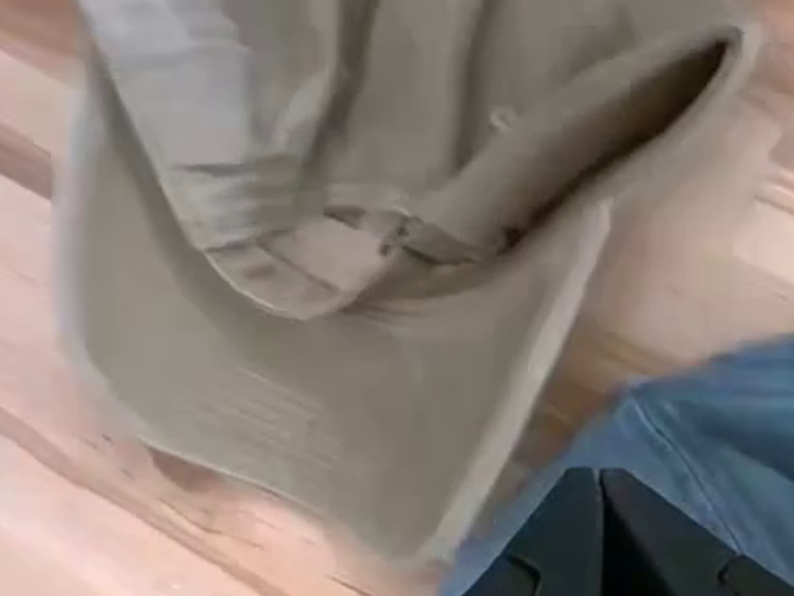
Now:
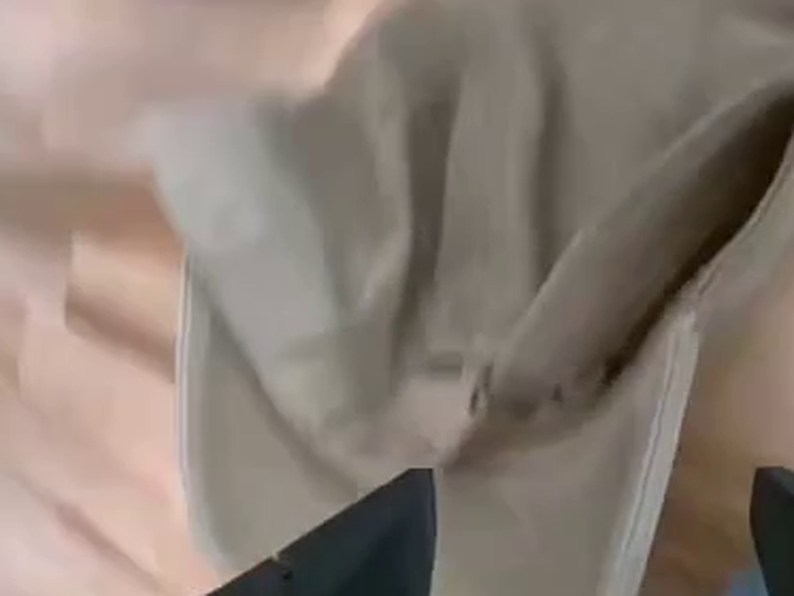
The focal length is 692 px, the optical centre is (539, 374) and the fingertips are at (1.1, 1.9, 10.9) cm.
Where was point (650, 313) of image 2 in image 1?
[556, 198]
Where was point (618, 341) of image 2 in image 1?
[523, 216]
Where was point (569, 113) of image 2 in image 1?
[506, 2]
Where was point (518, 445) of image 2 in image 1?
[411, 295]
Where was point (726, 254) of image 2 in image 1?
[637, 156]
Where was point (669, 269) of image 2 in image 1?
[580, 164]
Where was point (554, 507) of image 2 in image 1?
[450, 347]
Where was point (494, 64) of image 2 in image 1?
out of view
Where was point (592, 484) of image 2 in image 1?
[491, 329]
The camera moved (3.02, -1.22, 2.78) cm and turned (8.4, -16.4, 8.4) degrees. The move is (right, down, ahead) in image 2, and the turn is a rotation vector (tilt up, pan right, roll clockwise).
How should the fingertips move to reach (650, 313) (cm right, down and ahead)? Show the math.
Match in image 1: (556, 198)
Lens distortion: small
Corrected for the turn = (556, 198) rotated by (-8.4, 16.4, -8.4) degrees = (738, 282)
Disparity in x = 738 - 650 = 88 px
Pixels from centre = 738 - 539 = 199 px
Depth = (focal length * move right - pixels from centre * move ahead) / disparity = (692 * 3.02 - 199 * 2.78) / 88 = (2089.84 - 553.22) / 88 = 1536.62 / 88 = 17.5 cm
Right of the camera = (x - centre x) * depth / focal length = (650 - 539) * 17.5 / 692 = 2.8 cm
Down from the camera = (y - centre y) * depth / focal length = (313 - 374) * 17.5 / 692 = -1.5 cm
From the fingertips = (right, down, depth) - fingertips = (2.8, -1.5, 17.5) - (1.1, 1.9, 10.9) = (1.7, -3.4, 6.6) cm
Between the fingers? no
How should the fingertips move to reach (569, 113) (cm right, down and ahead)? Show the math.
Match in image 1: (506, 2)
Lens distortion: small
Corrected for the turn = (506, 2) rotated by (-8.4, 16.4, -8.4) degrees = (657, 113)
Disparity in x = 657 - 569 = 88 px
Pixels from centre = 657 - 539 = 118 px
Depth = (focal length * move right - pixels from centre * move ahead) / disparity = (692 * 3.02 - 118 * 2.78) / 88 = (2089.84 - 328.04) / 88 = 1761.8 / 88 = 20.0 cm
Right of the camera = (x - centre x) * depth / focal length = (569 - 539) * 20.0 / 692 = 0.9 cm
Down from the camera = (y - centre y) * depth / focal length = (113 - 374) * 20.0 / 692 = -7.5 cm
From the fingertips = (right, down, depth) - fingertips = (0.9, -7.5, 20.0) - (1.1, 1.9, 10.9) = (-0.2, -9.4, 9.1) cm
Between the fingers? no
